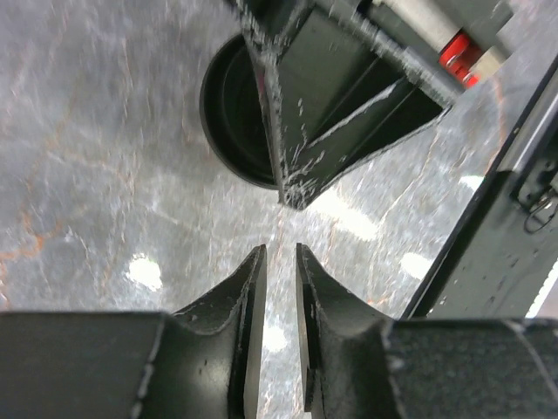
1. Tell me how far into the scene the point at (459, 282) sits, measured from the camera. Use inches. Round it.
14 in
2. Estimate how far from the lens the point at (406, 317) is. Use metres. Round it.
0.33 m
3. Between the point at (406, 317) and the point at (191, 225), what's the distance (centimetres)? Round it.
22 cm
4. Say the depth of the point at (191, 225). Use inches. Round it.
11 in
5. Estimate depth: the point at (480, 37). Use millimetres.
88 mm
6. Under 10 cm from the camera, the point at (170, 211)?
Nope
